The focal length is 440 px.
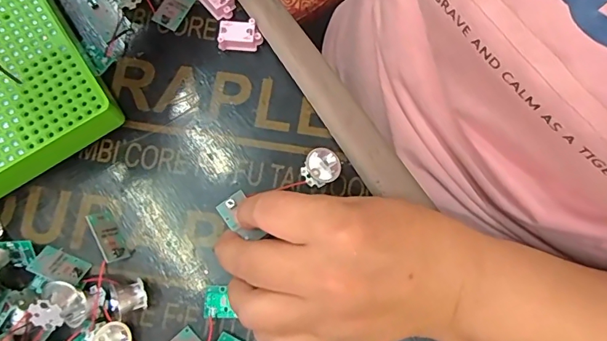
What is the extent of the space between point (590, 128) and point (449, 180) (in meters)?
0.15

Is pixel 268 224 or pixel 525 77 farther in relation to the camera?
pixel 268 224

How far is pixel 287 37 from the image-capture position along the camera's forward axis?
0.31m

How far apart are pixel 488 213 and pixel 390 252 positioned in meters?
0.12

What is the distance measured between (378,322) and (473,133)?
0.12m

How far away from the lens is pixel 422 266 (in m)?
0.23

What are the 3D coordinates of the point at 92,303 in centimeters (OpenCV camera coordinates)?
(-12.9, 8.1, 27.0)

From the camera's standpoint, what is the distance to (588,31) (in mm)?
167

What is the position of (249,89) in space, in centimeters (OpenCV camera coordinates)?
(-3.8, -5.7, 31.2)

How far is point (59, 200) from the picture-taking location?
0.970 ft

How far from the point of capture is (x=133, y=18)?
1.060 feet

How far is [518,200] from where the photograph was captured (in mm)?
271

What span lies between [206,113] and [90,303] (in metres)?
0.14

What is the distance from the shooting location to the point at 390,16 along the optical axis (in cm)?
32.2

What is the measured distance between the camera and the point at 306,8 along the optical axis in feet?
2.04

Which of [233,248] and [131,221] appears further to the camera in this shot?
[131,221]

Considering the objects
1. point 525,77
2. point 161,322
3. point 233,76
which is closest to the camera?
point 525,77

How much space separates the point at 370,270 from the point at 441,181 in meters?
0.14

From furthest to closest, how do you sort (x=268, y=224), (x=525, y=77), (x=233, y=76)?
(x=233, y=76)
(x=268, y=224)
(x=525, y=77)

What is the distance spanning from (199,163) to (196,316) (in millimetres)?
100

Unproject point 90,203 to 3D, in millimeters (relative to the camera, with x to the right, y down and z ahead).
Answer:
(-142, 22, 295)

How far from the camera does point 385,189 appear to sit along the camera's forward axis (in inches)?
11.29

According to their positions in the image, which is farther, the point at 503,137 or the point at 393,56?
the point at 393,56
